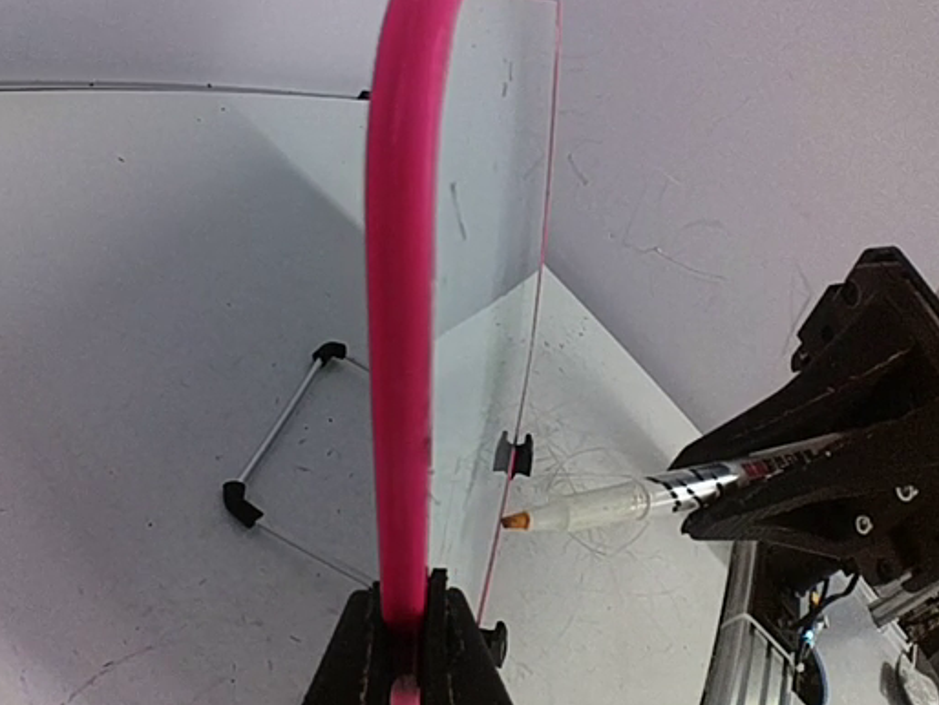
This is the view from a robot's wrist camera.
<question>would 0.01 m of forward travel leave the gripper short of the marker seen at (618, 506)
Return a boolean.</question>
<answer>True</answer>
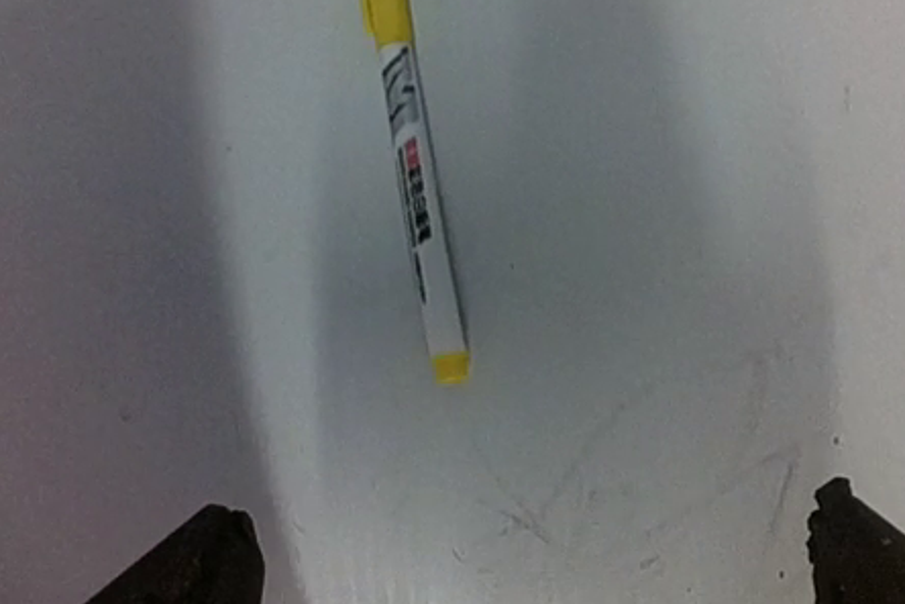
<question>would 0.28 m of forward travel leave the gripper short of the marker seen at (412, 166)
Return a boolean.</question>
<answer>False</answer>
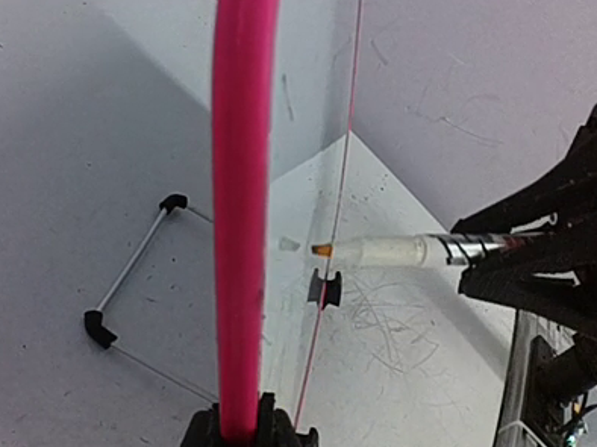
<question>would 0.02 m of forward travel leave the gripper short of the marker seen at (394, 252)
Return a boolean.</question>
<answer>True</answer>
